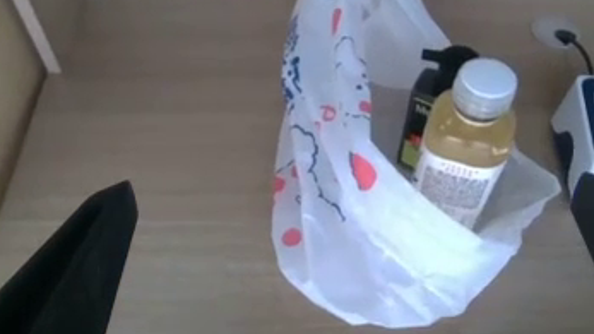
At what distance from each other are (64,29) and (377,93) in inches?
13.53

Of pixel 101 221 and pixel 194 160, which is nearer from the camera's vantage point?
pixel 101 221

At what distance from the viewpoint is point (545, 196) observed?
47.8cm

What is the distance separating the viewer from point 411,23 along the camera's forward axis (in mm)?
562

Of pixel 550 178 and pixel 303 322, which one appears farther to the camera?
pixel 550 178

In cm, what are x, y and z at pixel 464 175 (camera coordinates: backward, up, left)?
(-40.8, -0.7, -11.6)

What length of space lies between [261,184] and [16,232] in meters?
0.218

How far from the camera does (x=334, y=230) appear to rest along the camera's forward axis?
0.435m

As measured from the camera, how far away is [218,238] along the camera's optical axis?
19.61 inches

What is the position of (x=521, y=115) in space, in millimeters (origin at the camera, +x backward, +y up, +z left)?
(-599, 50, -227)

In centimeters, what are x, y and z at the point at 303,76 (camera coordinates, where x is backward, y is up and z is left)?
(-47.9, 7.1, -0.4)

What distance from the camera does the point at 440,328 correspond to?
0.449m

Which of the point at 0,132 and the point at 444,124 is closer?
the point at 444,124

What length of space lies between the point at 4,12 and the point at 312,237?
0.369 meters

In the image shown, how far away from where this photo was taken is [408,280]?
0.405m

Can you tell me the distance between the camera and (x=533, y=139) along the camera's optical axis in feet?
1.893

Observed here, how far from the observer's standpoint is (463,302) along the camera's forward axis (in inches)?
16.06

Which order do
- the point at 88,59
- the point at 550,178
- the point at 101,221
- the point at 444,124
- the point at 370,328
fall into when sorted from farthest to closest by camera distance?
the point at 88,59 → the point at 550,178 → the point at 370,328 → the point at 444,124 → the point at 101,221

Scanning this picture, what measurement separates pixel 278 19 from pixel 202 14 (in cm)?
8.8

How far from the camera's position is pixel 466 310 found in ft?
1.506

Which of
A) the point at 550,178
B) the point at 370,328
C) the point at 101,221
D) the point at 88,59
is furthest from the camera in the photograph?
the point at 88,59

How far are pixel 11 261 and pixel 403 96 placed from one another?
38.6 cm

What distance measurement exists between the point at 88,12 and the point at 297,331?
463 millimetres
